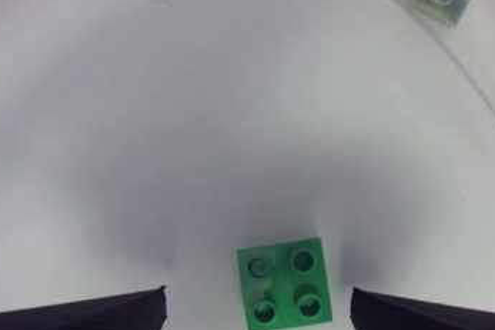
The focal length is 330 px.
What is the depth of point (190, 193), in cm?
14.4
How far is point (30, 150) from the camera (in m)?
0.16
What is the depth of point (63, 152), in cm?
15.9
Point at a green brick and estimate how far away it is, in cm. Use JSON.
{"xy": [284, 286], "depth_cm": 11.5}
